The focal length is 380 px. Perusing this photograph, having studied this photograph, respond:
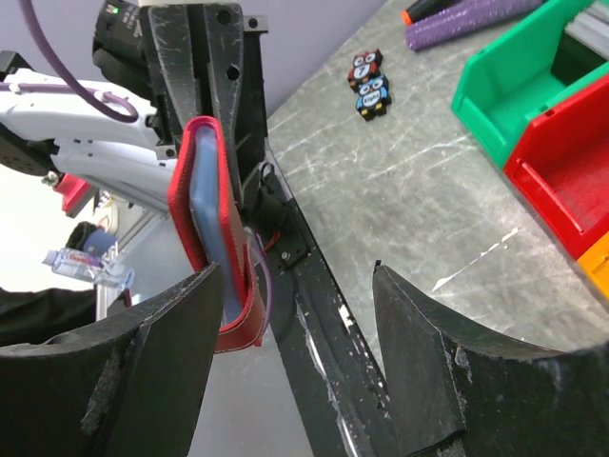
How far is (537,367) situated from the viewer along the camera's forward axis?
0.140ft

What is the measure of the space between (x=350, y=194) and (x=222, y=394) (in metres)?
0.355

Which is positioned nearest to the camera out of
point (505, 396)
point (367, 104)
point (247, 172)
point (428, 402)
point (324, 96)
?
point (505, 396)

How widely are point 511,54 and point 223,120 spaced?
378 millimetres

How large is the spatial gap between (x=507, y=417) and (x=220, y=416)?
57.1 centimetres

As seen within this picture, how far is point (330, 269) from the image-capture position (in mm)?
529

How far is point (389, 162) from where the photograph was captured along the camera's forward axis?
1.775 feet

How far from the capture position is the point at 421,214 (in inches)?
18.81

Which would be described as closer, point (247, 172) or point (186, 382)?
point (186, 382)

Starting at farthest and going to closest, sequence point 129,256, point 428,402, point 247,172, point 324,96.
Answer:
point 129,256 → point 324,96 → point 247,172 → point 428,402

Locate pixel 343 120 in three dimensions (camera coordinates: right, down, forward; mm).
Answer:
(54, -180, 635)

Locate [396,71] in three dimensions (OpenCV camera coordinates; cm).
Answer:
(13.8, -25.1, 60.4)

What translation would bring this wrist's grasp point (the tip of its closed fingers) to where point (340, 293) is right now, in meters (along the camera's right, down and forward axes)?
(0.044, 0.072, 0.356)

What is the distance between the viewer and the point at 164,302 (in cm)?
10.1

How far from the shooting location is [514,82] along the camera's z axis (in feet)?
1.490

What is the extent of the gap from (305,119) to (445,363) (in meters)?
0.669

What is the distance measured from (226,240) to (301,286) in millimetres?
404

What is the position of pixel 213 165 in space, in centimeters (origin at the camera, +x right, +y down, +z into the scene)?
(-4.3, -2.7, 16.4)

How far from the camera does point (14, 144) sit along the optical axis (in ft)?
1.356

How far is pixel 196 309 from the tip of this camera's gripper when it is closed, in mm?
47

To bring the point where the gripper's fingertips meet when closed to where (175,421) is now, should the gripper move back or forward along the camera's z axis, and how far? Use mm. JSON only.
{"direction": "back", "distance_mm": 52}

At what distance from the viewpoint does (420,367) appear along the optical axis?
0.085 m

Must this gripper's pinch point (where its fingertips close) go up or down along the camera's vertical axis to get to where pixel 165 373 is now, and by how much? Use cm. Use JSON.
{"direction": "down", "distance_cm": 1.7}

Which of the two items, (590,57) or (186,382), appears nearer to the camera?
(186,382)

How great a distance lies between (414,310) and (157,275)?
786 millimetres

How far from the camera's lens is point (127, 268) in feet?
2.895

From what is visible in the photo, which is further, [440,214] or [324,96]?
[324,96]
